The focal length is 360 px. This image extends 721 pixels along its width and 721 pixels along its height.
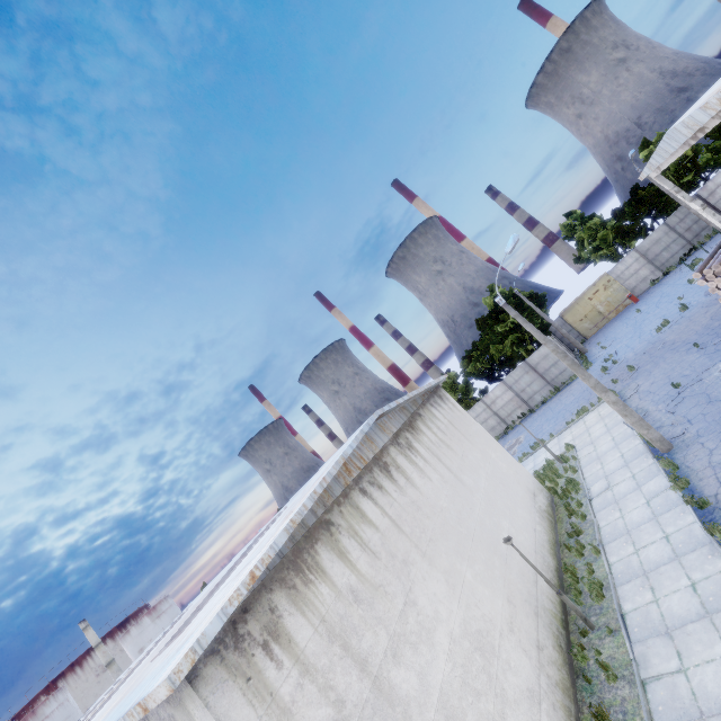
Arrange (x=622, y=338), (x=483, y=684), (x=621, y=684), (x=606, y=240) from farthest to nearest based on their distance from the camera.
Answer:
(x=606, y=240)
(x=622, y=338)
(x=621, y=684)
(x=483, y=684)

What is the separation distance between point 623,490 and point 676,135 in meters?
17.1

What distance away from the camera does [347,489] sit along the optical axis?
9.71 metres

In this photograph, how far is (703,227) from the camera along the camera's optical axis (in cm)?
3266

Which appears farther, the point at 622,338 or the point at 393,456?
the point at 622,338

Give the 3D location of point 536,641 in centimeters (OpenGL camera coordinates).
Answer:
(488, -778, -998)

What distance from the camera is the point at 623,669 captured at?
9.06 meters

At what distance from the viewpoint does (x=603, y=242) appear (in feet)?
140

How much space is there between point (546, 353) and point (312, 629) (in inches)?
1242

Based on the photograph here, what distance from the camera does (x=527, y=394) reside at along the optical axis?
33.6m

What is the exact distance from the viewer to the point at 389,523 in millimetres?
9766

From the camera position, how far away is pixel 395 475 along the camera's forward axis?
37.6 ft

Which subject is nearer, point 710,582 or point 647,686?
point 647,686

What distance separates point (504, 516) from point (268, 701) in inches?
427

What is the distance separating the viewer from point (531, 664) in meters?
9.27

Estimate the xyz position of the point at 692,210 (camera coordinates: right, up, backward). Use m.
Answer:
(29.45, 13.35, -32.00)

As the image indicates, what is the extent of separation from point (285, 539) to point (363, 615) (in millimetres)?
2414

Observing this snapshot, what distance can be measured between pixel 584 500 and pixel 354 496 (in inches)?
479

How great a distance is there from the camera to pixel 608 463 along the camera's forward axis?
16781mm

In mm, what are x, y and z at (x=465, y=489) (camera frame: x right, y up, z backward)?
(3945, -4830, -13500)

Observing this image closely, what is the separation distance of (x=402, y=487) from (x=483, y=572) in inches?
132

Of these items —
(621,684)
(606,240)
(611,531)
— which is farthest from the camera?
(606,240)
